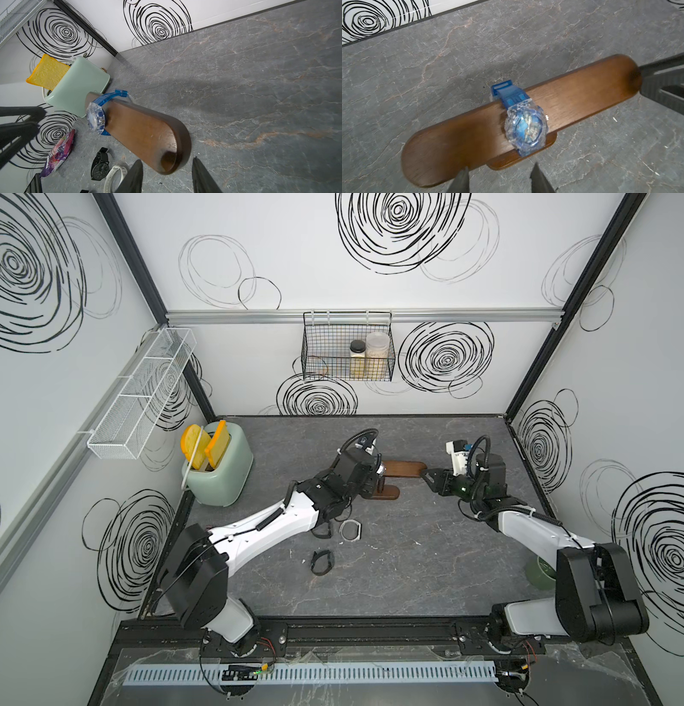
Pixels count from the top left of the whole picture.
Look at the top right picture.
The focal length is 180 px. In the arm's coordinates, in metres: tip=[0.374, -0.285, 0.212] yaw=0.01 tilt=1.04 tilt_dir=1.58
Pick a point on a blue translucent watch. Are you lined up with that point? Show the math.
Blue translucent watch: pixel (526, 129)
Spot straight below the gripper: (497, 192)
Error right in the image ~ 0.023 m
Error up in the image ~ 0.038 m
Image right, in the arm's axes = (cos(yaw), sin(yaw)) = (cos(0.01), sin(0.01)) = (1.000, 0.010)
Image up, in the arm's axes = (-sin(yaw), cos(yaw)) = (-0.010, 1.000)
Move = error right * image right + error up * image up = 0.023 * (1.000, 0.010) + 0.038 * (-0.010, 1.000) = (0.023, 0.038) m
New position = tip + move = (0.374, -0.285) + (0.023, 0.038) = (0.397, -0.247) m
Distance to move = sqrt(0.023**2 + 0.038**2) = 0.044 m
Lined up (within 0.02 m)? 0.044 >= 0.02, so no
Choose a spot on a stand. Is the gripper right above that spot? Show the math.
Stand: pixel (452, 150)
Spot straight below the gripper: (497, 192)
Error right in the image ~ -0.040 m
Error up in the image ~ 0.025 m
Image right, in the arm's axes = (cos(yaw), sin(yaw)) = (cos(0.01), sin(0.01)) = (1.000, 0.010)
Image up, in the arm's axes = (-sin(yaw), cos(yaw)) = (-0.010, 1.000)
Move = error right * image right + error up * image up = -0.040 * (1.000, 0.010) + 0.025 * (-0.010, 1.000) = (-0.040, 0.025) m
New position = tip + move = (0.374, -0.285) + (-0.040, 0.025) = (0.334, -0.260) m
Distance to move = sqrt((-0.040)**2 + 0.025**2) = 0.047 m
Lined up (within 0.02 m)? 0.047 >= 0.02, so no
